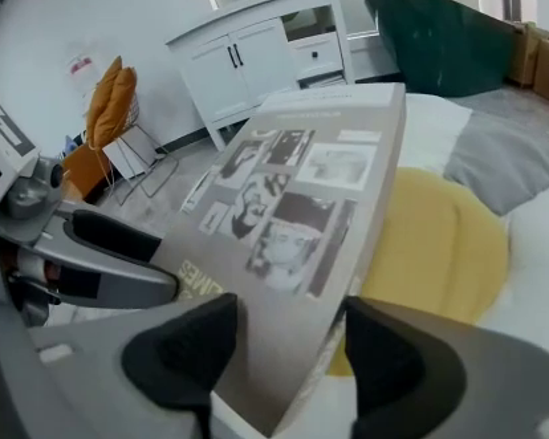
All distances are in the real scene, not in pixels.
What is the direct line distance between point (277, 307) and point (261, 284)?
1.4 centimetres
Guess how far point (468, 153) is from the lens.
28.8 centimetres
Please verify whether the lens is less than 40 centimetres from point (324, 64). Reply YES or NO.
NO
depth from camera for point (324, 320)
8.7 centimetres
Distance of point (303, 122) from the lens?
14.0 centimetres
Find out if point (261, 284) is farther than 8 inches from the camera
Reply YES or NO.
NO
